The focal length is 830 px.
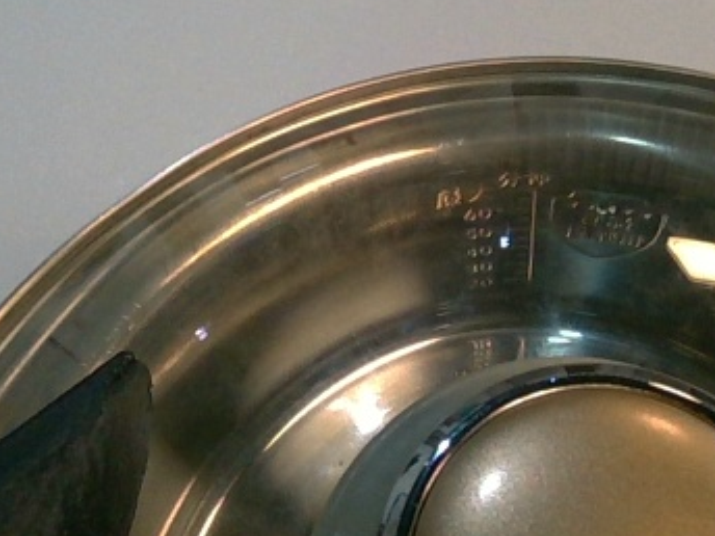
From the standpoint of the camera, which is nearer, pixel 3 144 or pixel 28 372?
pixel 28 372

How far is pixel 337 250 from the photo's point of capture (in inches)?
7.71

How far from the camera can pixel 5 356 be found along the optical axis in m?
0.165

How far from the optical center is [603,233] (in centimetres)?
19.9

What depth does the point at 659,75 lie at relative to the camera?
189 millimetres

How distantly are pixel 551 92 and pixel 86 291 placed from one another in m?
0.111

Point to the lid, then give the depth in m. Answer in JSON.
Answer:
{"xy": [580, 169], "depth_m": 0.193}

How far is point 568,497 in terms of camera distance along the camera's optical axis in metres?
0.083

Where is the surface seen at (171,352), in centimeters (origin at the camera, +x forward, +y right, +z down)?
(18.3, -4.0, 1.8)

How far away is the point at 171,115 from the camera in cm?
40.5

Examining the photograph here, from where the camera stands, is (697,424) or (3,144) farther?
(3,144)

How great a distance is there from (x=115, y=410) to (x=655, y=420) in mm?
58

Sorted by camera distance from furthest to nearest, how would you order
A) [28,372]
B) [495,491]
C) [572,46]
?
[572,46], [28,372], [495,491]

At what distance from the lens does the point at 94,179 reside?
39.0 centimetres

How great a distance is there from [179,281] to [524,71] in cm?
9.2

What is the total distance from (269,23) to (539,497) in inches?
15.02

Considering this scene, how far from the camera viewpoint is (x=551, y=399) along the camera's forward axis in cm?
8.8

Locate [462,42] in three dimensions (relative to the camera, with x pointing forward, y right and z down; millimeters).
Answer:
(404, 52, -112)
